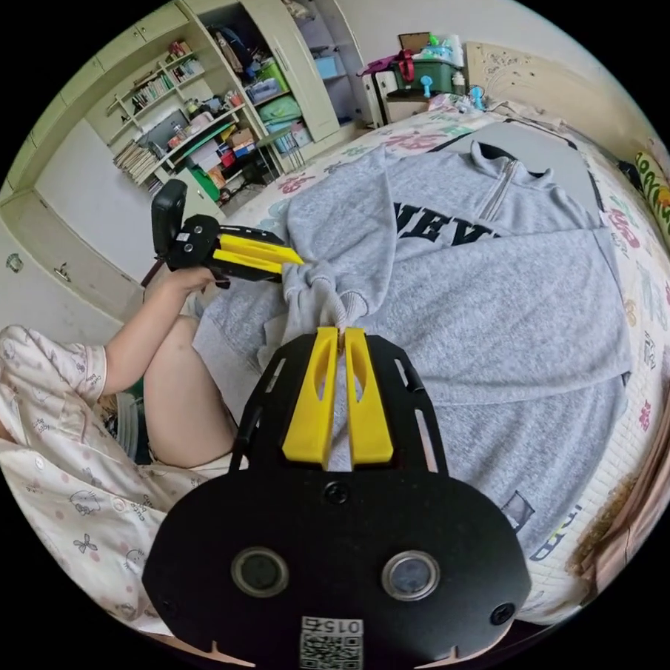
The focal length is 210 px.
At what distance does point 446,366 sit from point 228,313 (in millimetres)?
342

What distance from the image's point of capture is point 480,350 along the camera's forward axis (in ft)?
0.61

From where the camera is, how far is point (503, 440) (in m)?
0.15

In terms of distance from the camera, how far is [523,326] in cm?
17.6

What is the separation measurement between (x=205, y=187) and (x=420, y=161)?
2246mm

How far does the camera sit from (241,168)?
6.031 ft

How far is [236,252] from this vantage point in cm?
22.5

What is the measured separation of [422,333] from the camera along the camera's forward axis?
0.21m

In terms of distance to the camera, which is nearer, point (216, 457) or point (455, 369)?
point (455, 369)

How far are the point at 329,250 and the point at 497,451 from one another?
0.34m

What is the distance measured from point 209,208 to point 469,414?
245.2cm

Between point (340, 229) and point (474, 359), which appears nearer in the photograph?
point (474, 359)

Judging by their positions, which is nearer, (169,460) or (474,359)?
(474,359)

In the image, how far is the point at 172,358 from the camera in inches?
12.51

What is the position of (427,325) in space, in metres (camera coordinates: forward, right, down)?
(0.216, 0.102, -0.011)

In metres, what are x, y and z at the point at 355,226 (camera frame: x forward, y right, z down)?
(0.319, 0.034, -0.180)

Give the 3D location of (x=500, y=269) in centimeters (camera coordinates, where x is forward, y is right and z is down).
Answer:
(20.8, 21.2, -8.5)

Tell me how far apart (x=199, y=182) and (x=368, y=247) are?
2.35 meters

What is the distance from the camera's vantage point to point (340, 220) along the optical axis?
34.4 centimetres

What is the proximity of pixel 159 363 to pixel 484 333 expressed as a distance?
504 millimetres

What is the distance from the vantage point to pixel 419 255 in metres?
0.26
